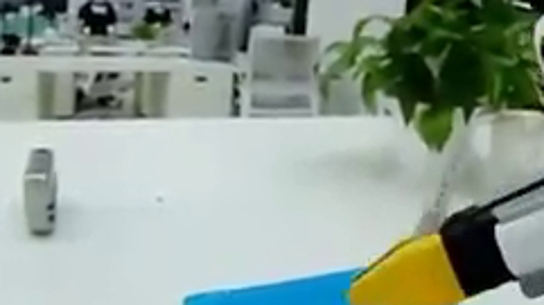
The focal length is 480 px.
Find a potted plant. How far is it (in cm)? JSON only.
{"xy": [452, 59], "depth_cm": 69.9}
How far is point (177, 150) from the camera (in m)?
0.843
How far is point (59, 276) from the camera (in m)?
0.363
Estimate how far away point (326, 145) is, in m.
0.987
